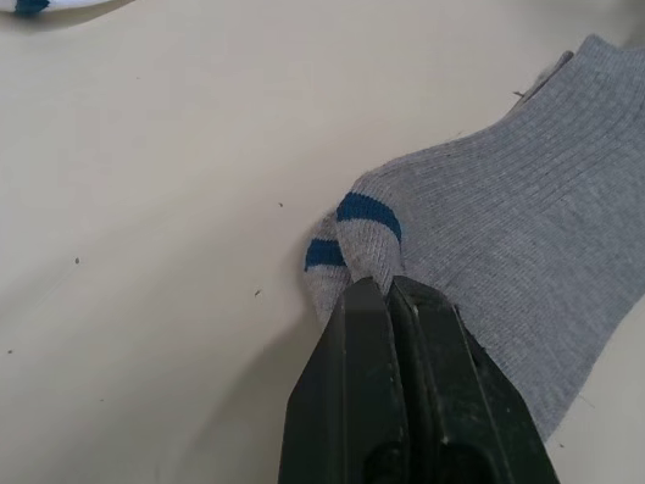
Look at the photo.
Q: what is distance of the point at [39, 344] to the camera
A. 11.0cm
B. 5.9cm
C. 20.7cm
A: A.
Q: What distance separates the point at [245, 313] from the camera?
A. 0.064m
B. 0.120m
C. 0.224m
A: B.
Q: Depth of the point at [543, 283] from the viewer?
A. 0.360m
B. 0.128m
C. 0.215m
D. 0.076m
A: B.
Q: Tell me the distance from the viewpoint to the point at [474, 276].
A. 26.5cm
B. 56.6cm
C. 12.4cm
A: C.
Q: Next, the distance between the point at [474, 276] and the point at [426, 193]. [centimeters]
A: 2.7cm
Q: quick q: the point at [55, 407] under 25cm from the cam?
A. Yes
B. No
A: A.
